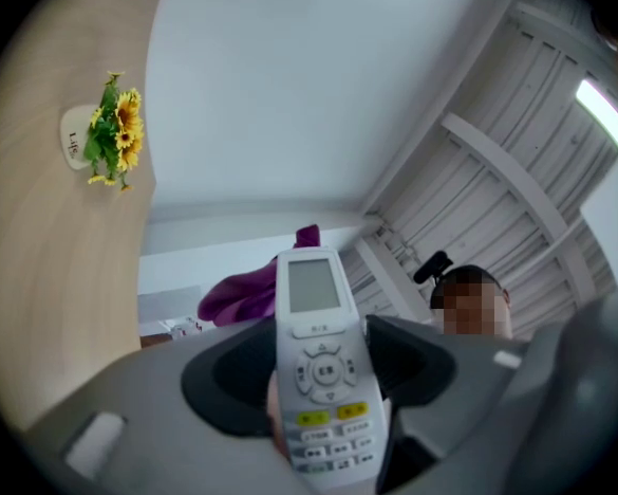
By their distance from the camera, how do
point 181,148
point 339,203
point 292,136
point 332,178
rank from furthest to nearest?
point 339,203
point 332,178
point 292,136
point 181,148

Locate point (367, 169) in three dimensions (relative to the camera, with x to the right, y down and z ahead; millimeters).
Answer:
(534, -712, 1315)

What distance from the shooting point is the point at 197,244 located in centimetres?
84.0

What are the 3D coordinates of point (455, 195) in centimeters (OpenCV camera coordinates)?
(148.1, -51.4, 120.6)

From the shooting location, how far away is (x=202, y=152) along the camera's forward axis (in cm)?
65.5

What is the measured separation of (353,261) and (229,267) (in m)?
1.90

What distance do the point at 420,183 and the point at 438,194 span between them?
9.29 inches

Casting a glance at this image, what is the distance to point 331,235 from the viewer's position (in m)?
1.52

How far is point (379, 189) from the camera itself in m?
1.54

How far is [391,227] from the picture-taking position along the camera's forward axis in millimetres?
1904

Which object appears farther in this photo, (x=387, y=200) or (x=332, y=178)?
(x=387, y=200)

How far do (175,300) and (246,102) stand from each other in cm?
154.0

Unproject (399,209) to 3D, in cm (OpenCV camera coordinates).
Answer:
(111.4, -45.4, 175.9)

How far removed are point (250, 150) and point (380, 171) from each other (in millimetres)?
1248

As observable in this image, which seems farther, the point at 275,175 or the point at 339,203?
the point at 339,203

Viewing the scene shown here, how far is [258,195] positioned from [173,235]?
609 mm

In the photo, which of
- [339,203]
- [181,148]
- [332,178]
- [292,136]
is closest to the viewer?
[181,148]

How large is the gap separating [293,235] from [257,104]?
87.7 centimetres

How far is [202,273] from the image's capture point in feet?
3.36

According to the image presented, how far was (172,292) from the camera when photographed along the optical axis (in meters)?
1.13

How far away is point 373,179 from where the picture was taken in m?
1.47

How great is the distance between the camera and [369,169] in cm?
132.6

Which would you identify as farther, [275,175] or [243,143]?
[275,175]
